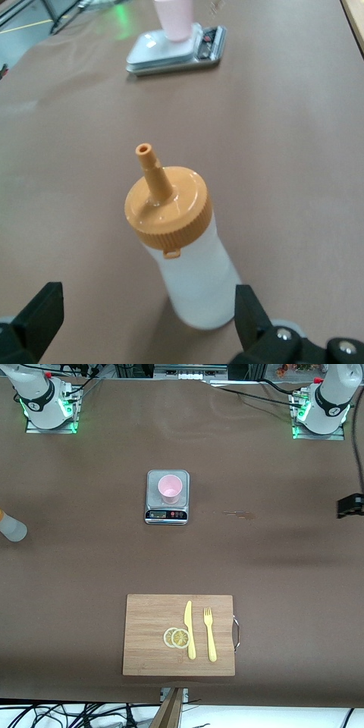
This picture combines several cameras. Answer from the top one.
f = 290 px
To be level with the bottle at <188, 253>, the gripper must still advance 0.7 inches.
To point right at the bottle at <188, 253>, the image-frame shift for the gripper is up.
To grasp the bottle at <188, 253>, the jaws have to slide right.
